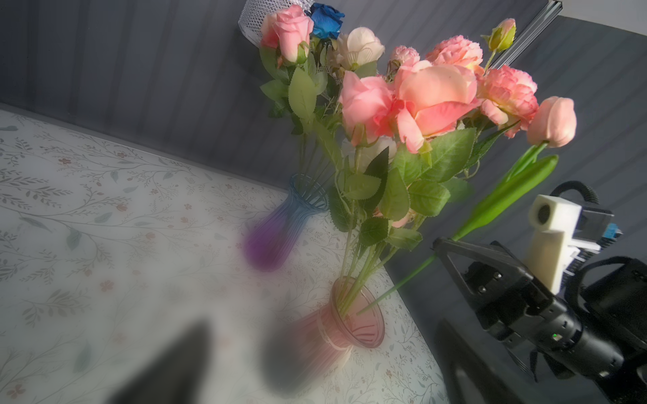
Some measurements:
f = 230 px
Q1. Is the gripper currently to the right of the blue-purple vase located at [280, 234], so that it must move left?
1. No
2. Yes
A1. 2

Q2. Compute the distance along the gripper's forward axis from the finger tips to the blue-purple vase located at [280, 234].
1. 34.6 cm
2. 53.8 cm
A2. 1

